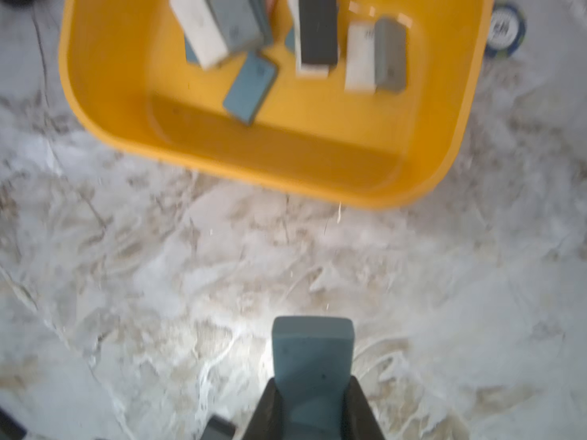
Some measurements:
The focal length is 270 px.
[request] Horizontally in the camera view, the space between the dark grey eraser located at (388, 30) and the blue-grey eraser located at (255, 77) lies on which side of the blue-grey eraser located at (255, 77), left or right?
[reply] Right
[request] From the camera's view, a person staring at the dark grey eraser located at (388, 30) hears 'look at the dark grey rectangular rubber block located at (218, 433)'. Which way do they turn, left or right?
[reply] Left
